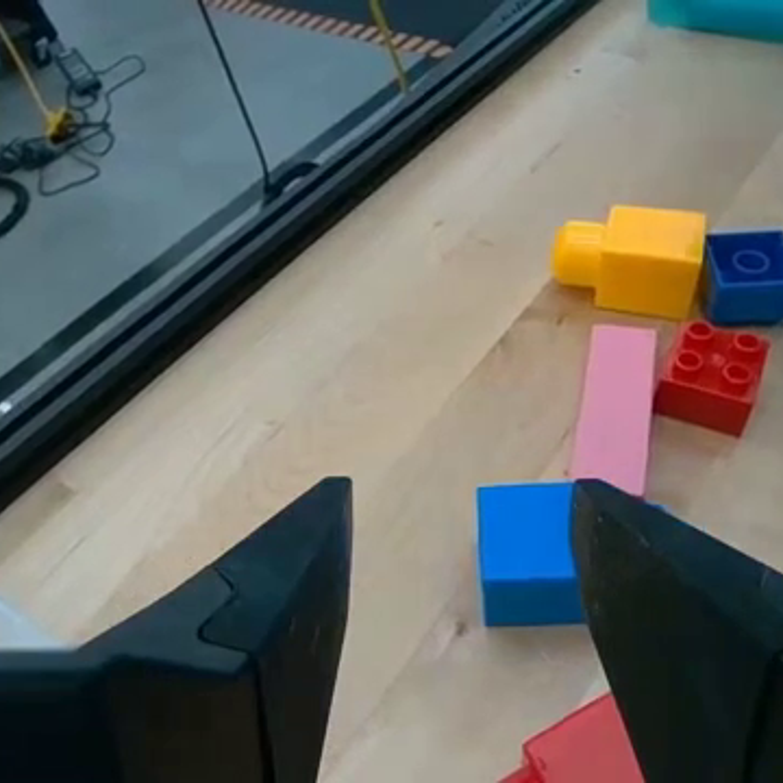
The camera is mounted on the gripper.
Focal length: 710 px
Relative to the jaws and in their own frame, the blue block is 2.7cm to the right, 5.2cm down and 7.2cm forward.
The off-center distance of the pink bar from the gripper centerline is 6.7cm to the right.
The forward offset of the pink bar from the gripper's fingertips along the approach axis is 13.2cm.
